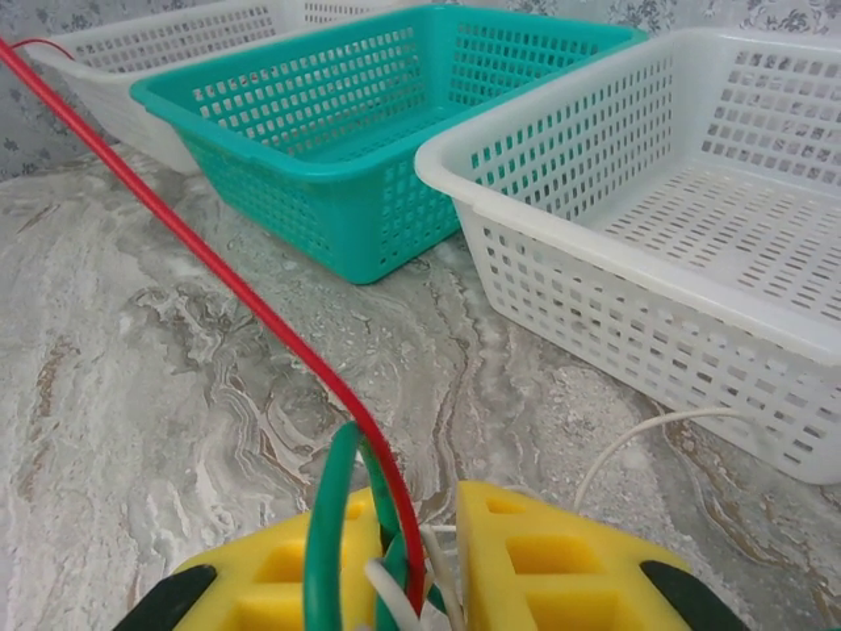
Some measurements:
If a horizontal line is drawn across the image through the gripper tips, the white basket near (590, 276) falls above it.
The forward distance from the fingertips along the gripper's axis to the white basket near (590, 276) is 13.7 centimeters.
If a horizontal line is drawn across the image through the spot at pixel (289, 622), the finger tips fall above it.
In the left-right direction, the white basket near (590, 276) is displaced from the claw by 7.2 centimeters right.
